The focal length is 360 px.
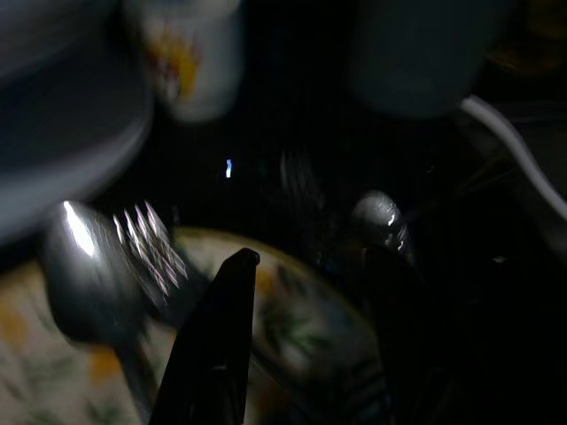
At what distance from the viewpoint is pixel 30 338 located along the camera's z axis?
14.4 cm

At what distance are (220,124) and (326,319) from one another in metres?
0.16

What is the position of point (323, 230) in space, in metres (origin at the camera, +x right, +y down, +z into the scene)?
(0.020, 0.011, 0.191)

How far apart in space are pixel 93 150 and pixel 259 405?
171 mm

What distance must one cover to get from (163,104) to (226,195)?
9.4 cm

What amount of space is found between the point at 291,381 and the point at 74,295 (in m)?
0.09

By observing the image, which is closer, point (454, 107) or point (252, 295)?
point (252, 295)

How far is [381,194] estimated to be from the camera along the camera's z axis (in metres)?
0.22

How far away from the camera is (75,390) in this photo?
135 millimetres

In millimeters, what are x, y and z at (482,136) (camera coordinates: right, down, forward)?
(150, -56, 276)

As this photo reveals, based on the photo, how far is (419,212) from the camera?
212 mm

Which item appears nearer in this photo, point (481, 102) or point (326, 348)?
point (326, 348)

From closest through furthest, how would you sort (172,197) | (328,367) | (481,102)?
(328,367) < (172,197) < (481,102)

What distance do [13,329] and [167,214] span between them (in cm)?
8.3

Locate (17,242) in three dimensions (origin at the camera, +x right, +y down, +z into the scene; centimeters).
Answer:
(-12.4, 1.5, 16.8)

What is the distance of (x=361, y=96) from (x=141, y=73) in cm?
16.5

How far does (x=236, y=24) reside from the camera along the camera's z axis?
23.4 cm

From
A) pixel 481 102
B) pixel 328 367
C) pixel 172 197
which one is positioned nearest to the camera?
pixel 328 367

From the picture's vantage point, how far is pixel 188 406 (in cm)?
6.1

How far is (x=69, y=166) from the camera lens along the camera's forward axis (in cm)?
20.7

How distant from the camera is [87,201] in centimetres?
19.5

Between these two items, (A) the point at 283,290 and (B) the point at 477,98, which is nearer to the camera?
(A) the point at 283,290

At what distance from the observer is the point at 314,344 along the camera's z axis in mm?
149
